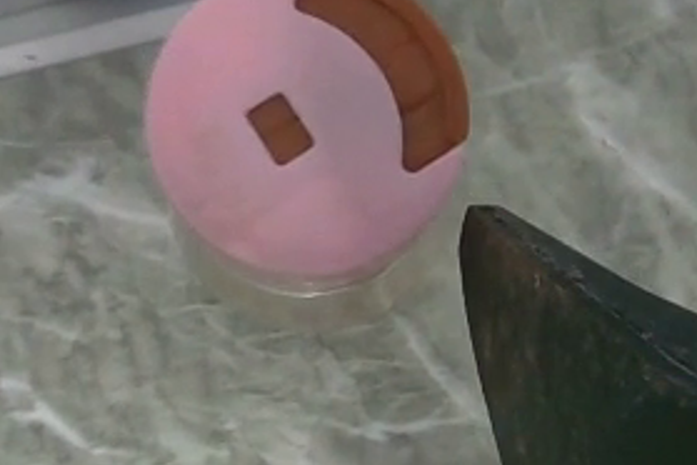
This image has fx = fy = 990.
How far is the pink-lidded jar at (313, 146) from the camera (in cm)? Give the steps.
Real size ≈ 4.5 cm
Edges: (148, 146), (463, 146)
Size in the image = 463 − 148 = 315 px
Distance = focal length × real size / size in the image = 990 × 4.5 / 315 = 14.1 cm
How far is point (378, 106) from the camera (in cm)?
13.9
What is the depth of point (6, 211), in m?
0.25
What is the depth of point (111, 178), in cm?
25.1
